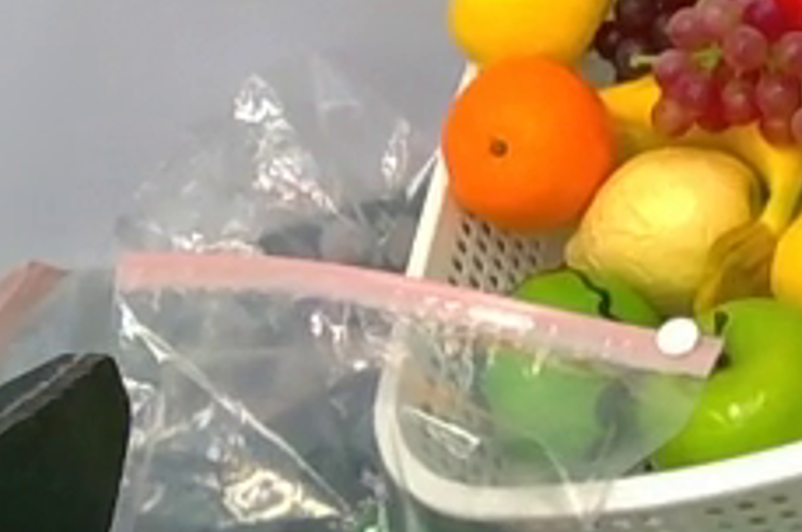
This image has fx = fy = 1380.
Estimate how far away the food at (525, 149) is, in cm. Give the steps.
True size ≈ 7.3 cm
Edge pixels: (489, 222), (566, 69)
Size in pixels = √((566 - 489)² + (222 - 69)²) = 171 px
Distance from the camera = focal length · true size / size in pixels = 1380 · 7.3 / 171 = 58.9 cm
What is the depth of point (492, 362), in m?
0.519
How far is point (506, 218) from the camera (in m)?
0.595
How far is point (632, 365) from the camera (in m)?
0.491
